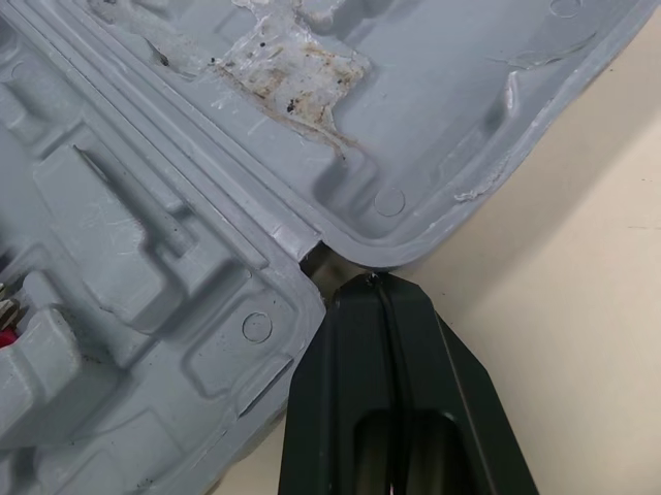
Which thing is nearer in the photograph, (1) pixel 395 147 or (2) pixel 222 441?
(2) pixel 222 441

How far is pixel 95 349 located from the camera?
4.17 inches

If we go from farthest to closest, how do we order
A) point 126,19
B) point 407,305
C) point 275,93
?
point 126,19 > point 275,93 > point 407,305

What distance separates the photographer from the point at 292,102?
122mm

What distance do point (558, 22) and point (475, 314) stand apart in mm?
87

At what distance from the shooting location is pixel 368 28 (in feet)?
0.426

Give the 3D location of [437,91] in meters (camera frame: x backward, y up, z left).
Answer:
(-0.120, 0.047, -0.030)

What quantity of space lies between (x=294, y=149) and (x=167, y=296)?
0.159ft

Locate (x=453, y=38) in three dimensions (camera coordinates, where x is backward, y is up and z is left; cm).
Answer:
(-12.4, 6.5, -3.6)

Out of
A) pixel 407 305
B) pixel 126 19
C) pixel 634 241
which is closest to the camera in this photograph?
pixel 407 305

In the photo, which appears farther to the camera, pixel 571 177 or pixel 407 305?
pixel 571 177

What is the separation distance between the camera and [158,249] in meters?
0.105

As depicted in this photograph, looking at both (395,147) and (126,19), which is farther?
(126,19)

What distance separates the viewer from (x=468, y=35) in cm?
12.4

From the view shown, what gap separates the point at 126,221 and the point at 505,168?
94 mm

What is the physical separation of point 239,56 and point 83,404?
0.111 meters

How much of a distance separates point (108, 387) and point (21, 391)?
20 mm

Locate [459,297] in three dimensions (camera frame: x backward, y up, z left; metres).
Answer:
(-0.105, -0.013, -0.032)

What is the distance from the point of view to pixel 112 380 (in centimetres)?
10.6

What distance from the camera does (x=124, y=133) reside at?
0.381 ft

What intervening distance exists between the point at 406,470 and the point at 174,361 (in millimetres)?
68

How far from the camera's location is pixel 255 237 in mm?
96

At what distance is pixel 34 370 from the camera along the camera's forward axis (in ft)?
0.330
